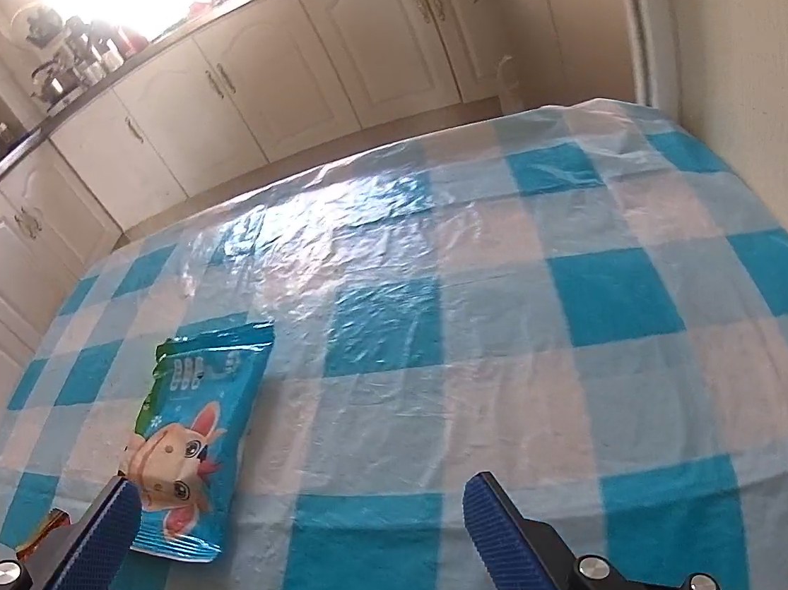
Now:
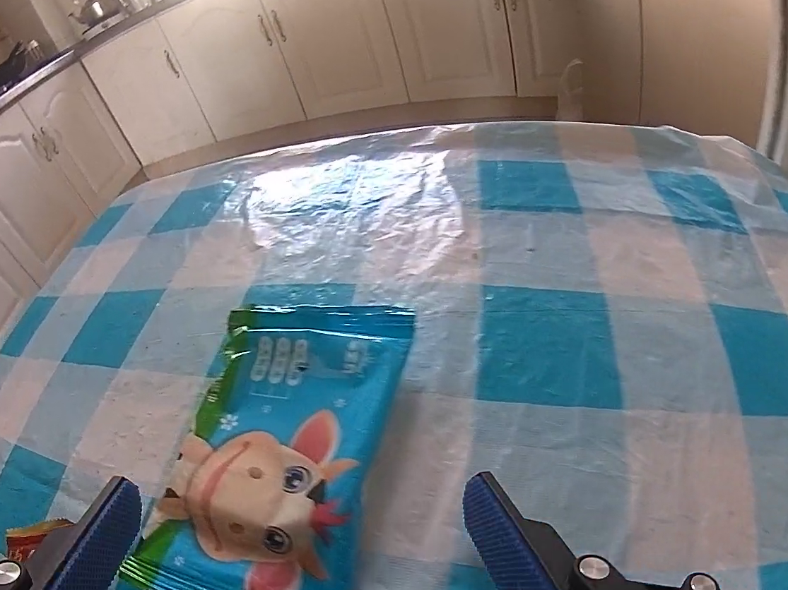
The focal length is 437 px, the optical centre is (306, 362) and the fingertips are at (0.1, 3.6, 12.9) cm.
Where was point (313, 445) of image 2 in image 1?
[204, 425]
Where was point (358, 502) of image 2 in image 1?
[231, 457]
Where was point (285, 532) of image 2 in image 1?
[185, 483]
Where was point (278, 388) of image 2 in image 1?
[186, 392]
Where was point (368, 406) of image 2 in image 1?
[237, 392]
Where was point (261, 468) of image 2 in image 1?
[172, 445]
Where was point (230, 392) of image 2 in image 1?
[156, 401]
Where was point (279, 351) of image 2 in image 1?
[186, 368]
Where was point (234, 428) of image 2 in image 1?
[159, 424]
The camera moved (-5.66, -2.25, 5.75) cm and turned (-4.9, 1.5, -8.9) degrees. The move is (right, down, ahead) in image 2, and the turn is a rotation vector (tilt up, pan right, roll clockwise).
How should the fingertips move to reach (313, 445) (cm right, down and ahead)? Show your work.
Match in image 1: (204, 425)
Lens distortion: small
With the camera's turn undone = (204, 425) rotated by (4.9, -1.5, 8.9) degrees = (187, 370)
Disparity in x = 187 - 313 = -126 px
Pixels from centre = 187 - 306 = -119 px
Depth = (focal length * move right - pixels from centre * move ahead) / disparity = (437 * (-5.66) - (-119) * 5.75) / (-126) = (-2473.42 - (-684.25)) / (-126) = -1789.17 / (-126) = 14.2 cm
Right of the camera = (x - centre x) * depth / focal length = (313 - 306) * 14.2 / 437 = 0.2 cm
Down from the camera = (y - centre y) * depth / focal length = (445 - 362) * 14.2 / 437 = 2.7 cm
From the fingertips = (right, down, depth) - fingertips = (0.2, 2.7, 14.2) - (0.1, 3.6, 12.9) = (0.1, -0.9, 1.3) cm
Between the fingers? maybe
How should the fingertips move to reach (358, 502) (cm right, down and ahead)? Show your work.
Match in image 1: (231, 457)
Lens distortion: small
With the camera's turn undone = (231, 457) rotated by (4.9, -1.5, 8.9) degrees = (209, 406)
Disparity in x = 209 - 358 = -149 px
Pixels from centre = 209 - 306 = -97 px
Depth = (focal length * move right - pixels from centre * move ahead) / disparity = (437 * (-5.66) - (-97) * 5.75) / (-149) = (-2473.42 - (-557.75)) / (-149) = -1915.67 / (-149) = 12.9 cm
Right of the camera: about 1.6 cm
Down from the camera: about 4.3 cm
From the fingertips = (right, down, depth) - fingertips = (1.6, 4.3, 12.9) - (0.1, 3.6, 12.9) = (1.5, 0.7, 0.0) cm
Between the fingers? yes
